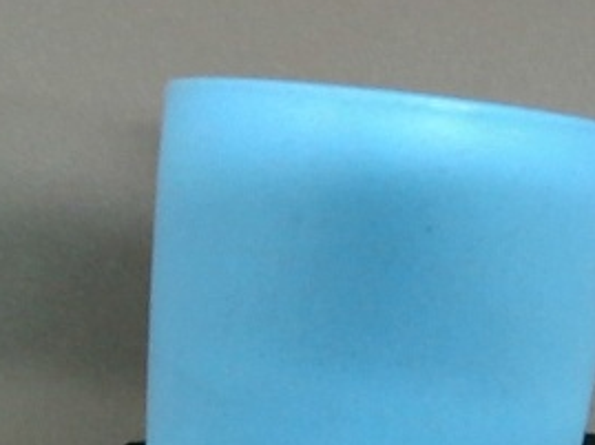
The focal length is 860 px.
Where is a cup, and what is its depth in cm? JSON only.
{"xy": [383, 280], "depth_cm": 11.0}
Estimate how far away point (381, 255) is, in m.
0.109
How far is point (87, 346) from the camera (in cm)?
18.1
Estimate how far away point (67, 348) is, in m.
0.181
